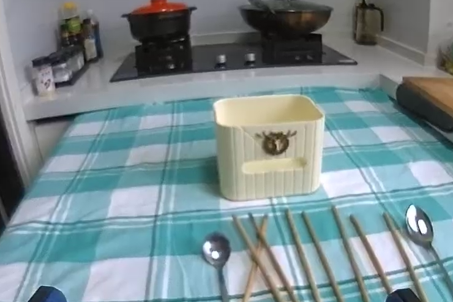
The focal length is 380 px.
Grasp planning: width of the cream utensil holder near 269,138? Reply in plain English. Answer: The span of the cream utensil holder near 269,138 from edge to edge is 0.154 m.
depth from camera for the cream utensil holder near 269,138
Reply in plain English. Answer: The cream utensil holder near 269,138 appears at a camera distance of 0.524 m.
Could you work out the distance between the round-bowled steel spoon near 418,223 and the cream utensil holder near 269,138? Reply in plain English. Answer: From the round-bowled steel spoon near 418,223 to the cream utensil holder near 269,138 it is 0.240 m.
